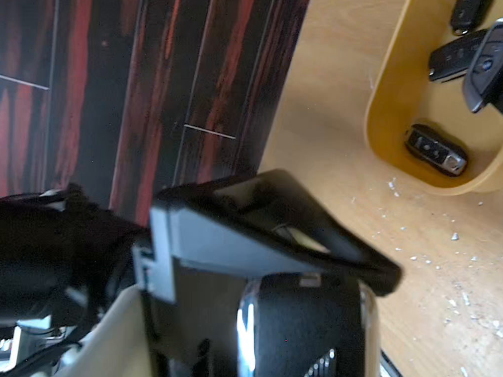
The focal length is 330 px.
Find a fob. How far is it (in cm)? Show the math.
Pixel: (426, 142)
Edges: (407, 131), (464, 169)
Apparent size = √((464 − 407)² + (169 − 131)²) = 69 px
True size ≈ 7.4 cm
Depth = focal length × true size ÷ apparent size = 330 × 7.4 ÷ 69 = 35.4 cm
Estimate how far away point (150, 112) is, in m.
0.651
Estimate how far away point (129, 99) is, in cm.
62.5
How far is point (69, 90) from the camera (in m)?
0.577
